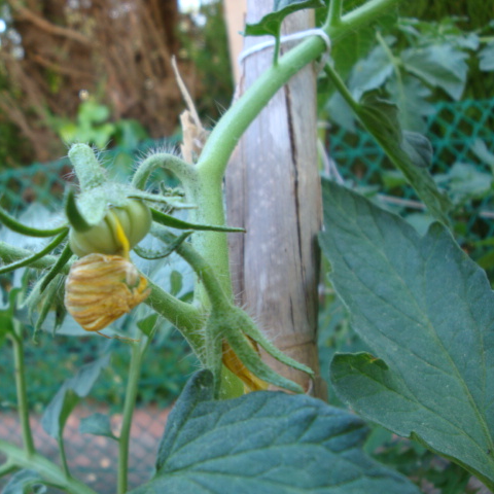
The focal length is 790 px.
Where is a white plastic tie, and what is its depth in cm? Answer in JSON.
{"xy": [289, 40], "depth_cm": 24.8}
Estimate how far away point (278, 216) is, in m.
0.231
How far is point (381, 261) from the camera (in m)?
0.215
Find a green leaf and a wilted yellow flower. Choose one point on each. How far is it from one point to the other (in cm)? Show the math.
Green leaf: pixel (403, 151), depth ≈ 25.3 cm
Wilted yellow flower: pixel (103, 290), depth ≈ 14.9 cm
Difference across the image ≈ 9.6 cm
Depth difference = 25.3 − 14.9 = 10.4 cm
Total distance = √(difference across the image² + depth difference²) = √(9.6² + 10.4²) = 14.2 cm
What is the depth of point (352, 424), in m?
0.155
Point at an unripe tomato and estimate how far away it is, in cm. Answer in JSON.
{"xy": [108, 234], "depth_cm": 14.8}
